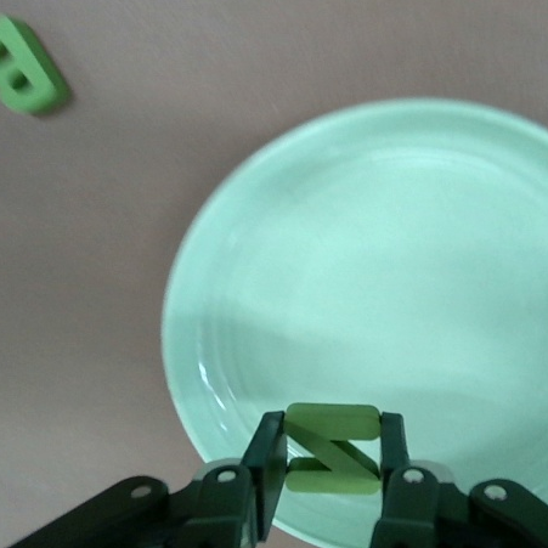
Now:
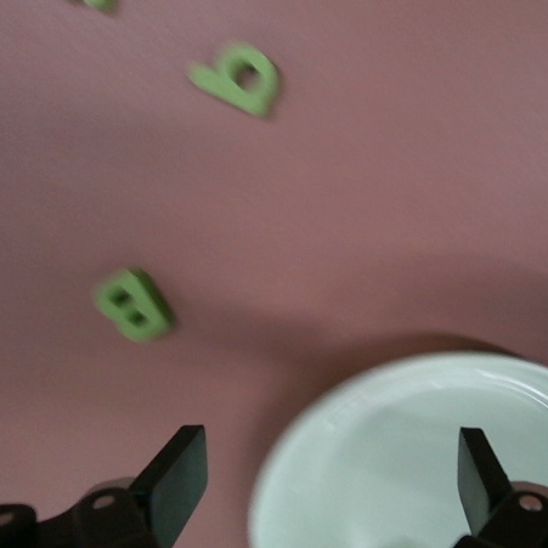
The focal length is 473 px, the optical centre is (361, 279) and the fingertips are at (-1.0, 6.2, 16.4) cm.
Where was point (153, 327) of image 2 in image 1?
[42, 95]
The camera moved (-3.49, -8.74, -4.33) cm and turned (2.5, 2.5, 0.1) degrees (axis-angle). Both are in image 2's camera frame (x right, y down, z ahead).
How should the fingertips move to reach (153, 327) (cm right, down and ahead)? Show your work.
In image 1: (42, 95)
Lens distortion: small
Without the rotation = (42, 95) rotated by (-2.5, -2.5, -0.1) degrees = (16, 114)
Parallax in y = 114 − 327 = -213 px
Pixels from centre = 114 − 279 = -165 px
Depth = (focal length × move down − pixels from centre × move ahead) ÷ parallax = (473 × (-8.74) − (-165) × (-4.33)) ÷ (-213) = (-4134.02 − 714.45) ÷ (-213) = -4848.47 ÷ (-213) = 22.8 cm
Right of the camera = (x − centre x) × depth ÷ focal length = (153 − 361) × 22.8 ÷ 473 = -10.0 cm
Down from the camera = (y − centre y) × depth ÷ focal length = (327 − 279) × 22.8 ÷ 473 = 2.3 cm
From the fingertips = (right, down, depth) − fingertips = (-10.0, 2.3, 22.8) − (-1.0, 6.2, 16.4) = (-9.0, -3.9, 6.4) cm
Between the fingers? no
